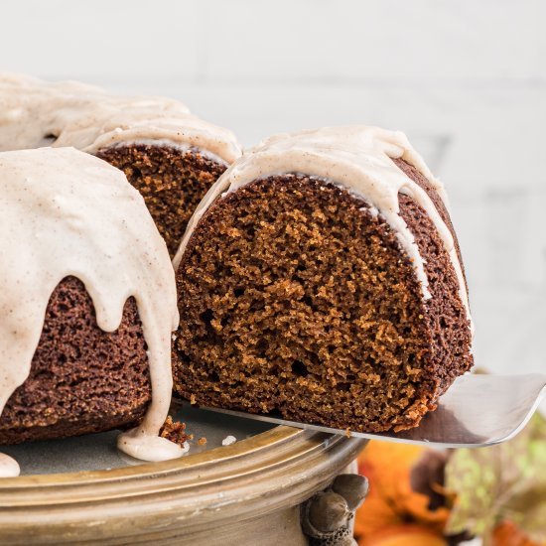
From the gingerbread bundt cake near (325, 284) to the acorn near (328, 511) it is 67 mm.
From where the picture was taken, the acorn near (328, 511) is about 419 mm away.
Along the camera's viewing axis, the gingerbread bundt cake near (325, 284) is 432 mm out.
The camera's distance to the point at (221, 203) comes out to 439 mm.
